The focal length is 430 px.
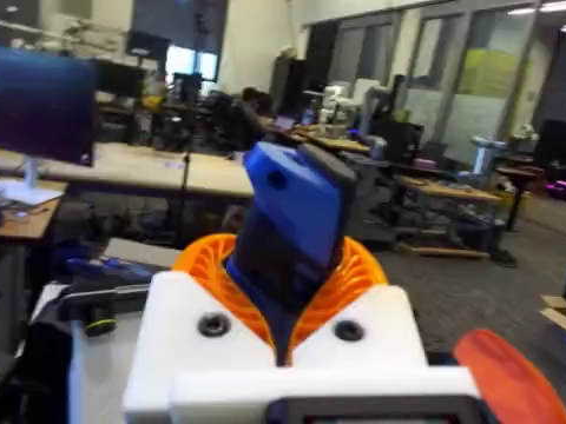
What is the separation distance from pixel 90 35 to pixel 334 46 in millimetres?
2752

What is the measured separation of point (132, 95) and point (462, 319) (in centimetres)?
294.5

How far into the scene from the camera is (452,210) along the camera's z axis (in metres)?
4.437

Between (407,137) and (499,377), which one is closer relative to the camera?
(499,377)

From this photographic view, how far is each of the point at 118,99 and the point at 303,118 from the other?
192.1 centimetres

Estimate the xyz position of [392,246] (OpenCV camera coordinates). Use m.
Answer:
(1.000, 0.320, 3.996)

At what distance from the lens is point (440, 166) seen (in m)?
4.540

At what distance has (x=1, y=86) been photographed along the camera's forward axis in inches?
51.95

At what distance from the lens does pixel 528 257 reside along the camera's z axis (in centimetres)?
471.4

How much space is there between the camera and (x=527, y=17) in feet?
15.285

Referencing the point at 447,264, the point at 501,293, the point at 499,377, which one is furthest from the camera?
the point at 447,264

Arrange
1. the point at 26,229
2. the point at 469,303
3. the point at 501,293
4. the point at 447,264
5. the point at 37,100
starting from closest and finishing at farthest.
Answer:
the point at 26,229 < the point at 37,100 < the point at 469,303 < the point at 501,293 < the point at 447,264

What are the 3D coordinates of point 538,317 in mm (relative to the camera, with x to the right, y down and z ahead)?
(1881, 779, 3229)

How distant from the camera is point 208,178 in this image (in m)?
1.951

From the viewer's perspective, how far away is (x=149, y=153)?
7.225ft

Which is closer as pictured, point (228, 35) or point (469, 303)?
point (469, 303)

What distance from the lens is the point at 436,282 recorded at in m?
3.466

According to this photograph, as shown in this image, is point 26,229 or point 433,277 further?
point 433,277

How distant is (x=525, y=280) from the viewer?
394.0 cm

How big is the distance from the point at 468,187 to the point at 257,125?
2101mm

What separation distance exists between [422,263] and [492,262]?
950 mm

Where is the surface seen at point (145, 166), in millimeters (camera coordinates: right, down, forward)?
(-619, -205, 1929)

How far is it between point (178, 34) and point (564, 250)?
198.28 inches
